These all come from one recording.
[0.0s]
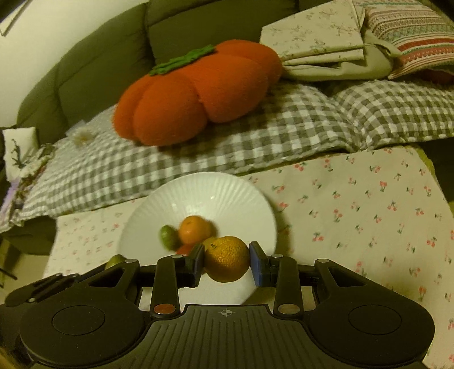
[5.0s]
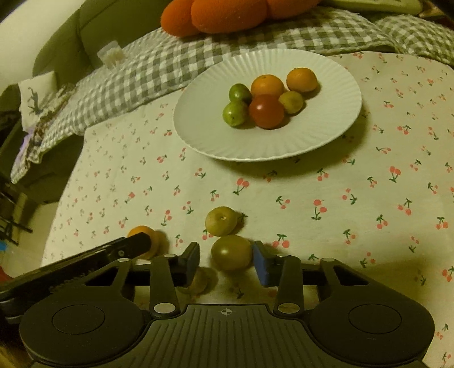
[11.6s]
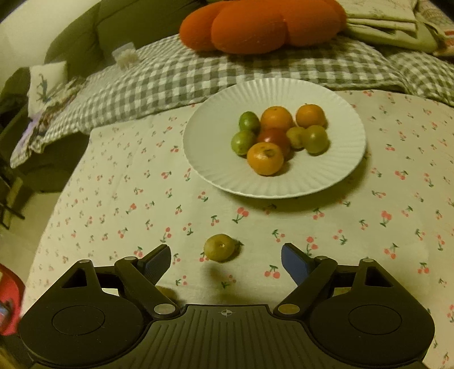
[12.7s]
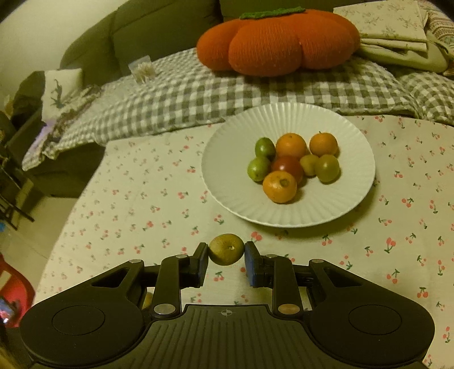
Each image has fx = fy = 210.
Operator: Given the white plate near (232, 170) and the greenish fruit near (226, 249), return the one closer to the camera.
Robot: Going with the greenish fruit.
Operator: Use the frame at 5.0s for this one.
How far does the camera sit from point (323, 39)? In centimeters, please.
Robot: Looks like 24.7cm.
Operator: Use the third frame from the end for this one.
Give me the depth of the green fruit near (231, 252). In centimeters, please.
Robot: It's roughly 13.8cm from the lens.
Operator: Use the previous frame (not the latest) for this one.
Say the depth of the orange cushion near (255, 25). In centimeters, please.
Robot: Maybe 25.0cm.
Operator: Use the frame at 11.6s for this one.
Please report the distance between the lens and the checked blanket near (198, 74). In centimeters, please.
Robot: I'd say 34.2cm.
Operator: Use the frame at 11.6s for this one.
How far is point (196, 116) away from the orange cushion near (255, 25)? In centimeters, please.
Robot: That's roughly 18.3cm.
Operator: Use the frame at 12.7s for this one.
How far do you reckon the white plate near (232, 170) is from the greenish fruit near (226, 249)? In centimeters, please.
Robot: Somewhere around 14.8cm.
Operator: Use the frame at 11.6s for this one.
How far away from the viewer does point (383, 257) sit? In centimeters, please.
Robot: 14.9cm from the camera.
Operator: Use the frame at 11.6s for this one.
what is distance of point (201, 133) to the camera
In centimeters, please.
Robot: That's 25.1cm.
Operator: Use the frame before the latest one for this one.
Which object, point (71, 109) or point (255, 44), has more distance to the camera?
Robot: My answer is point (71, 109).
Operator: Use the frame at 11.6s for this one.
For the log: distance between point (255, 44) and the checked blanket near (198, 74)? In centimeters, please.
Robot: 11.9cm or so.
